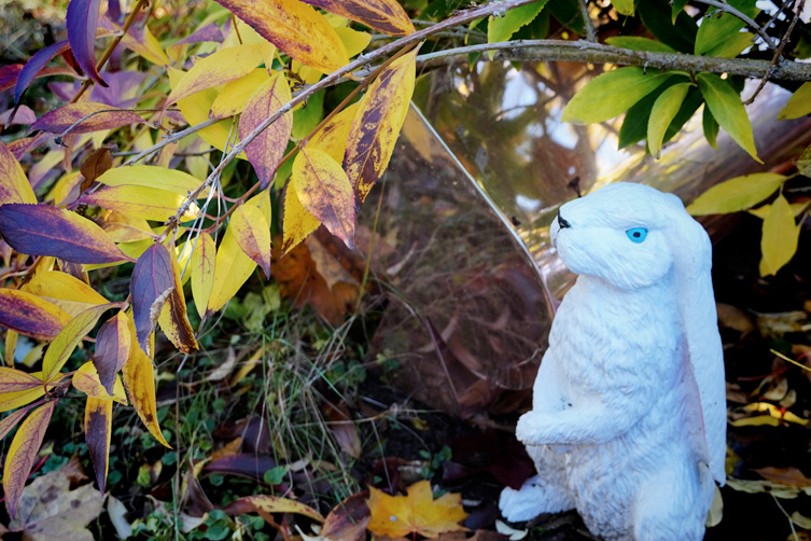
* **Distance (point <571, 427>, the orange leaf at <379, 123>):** 0.283 metres
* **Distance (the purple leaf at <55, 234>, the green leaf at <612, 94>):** 0.361 metres
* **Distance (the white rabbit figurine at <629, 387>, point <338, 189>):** 0.275 metres
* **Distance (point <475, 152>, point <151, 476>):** 0.412 metres
